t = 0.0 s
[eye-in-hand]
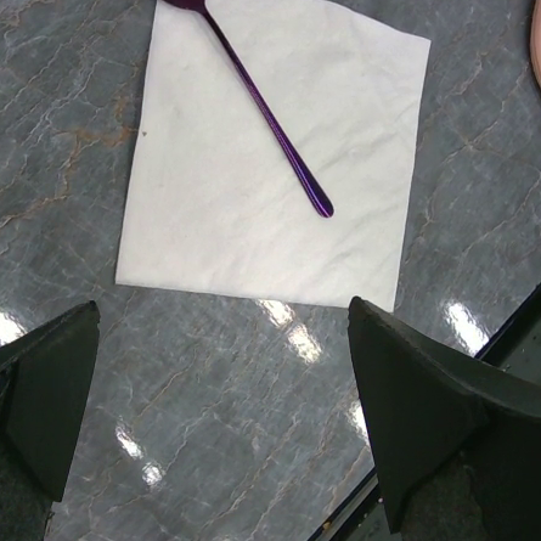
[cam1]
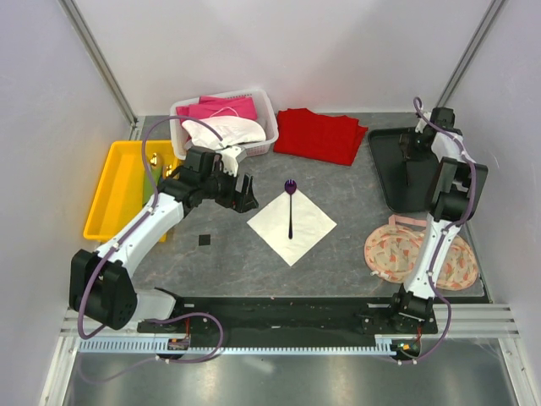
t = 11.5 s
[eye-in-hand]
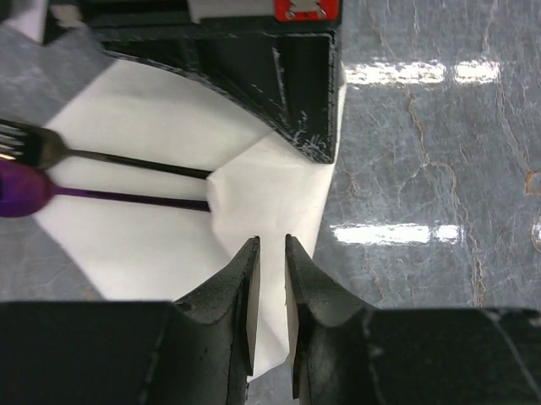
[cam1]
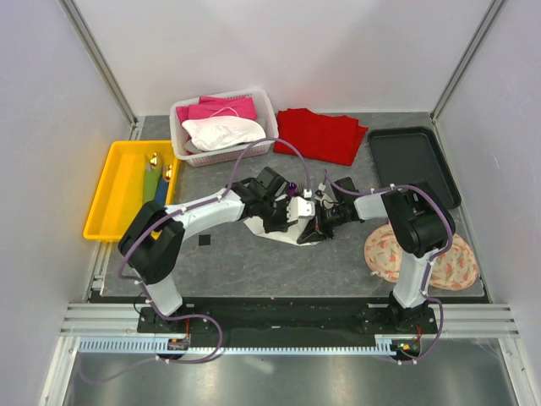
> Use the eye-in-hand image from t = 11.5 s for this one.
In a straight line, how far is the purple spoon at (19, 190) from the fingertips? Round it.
Estimated at 15 cm.
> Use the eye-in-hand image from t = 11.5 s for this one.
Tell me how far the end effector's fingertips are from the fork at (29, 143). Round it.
Around 16 cm to the fork at (29, 143).
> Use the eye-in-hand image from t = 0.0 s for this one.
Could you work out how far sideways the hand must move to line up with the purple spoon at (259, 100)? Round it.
Something like 2 cm to the right.
